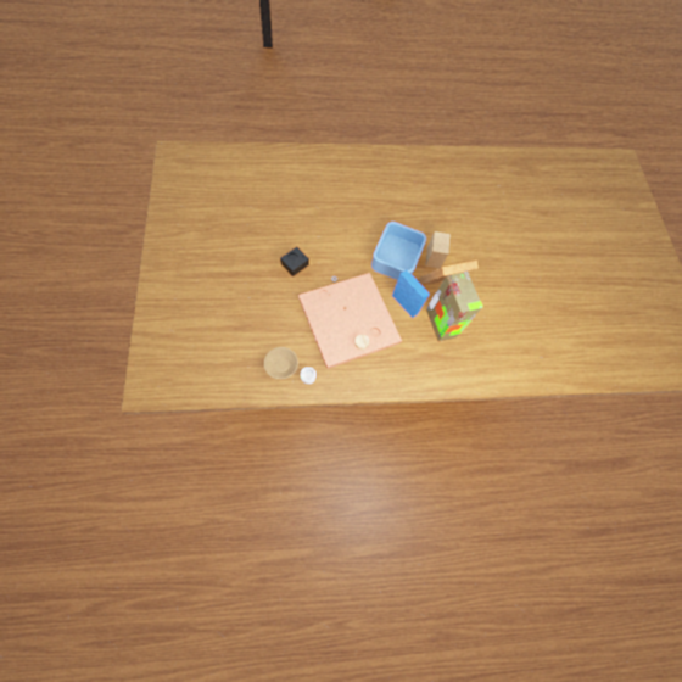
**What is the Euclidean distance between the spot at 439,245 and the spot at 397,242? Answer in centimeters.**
13.6 cm

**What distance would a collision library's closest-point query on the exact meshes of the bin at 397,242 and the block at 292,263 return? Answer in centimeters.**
17.9 cm

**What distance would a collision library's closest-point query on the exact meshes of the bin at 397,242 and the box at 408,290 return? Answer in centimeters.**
3.7 cm

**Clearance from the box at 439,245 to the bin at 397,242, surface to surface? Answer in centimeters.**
1.7 cm

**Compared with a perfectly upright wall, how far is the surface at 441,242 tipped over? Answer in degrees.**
90 deg

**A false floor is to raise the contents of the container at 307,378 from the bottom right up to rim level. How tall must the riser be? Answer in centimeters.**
2.0 cm

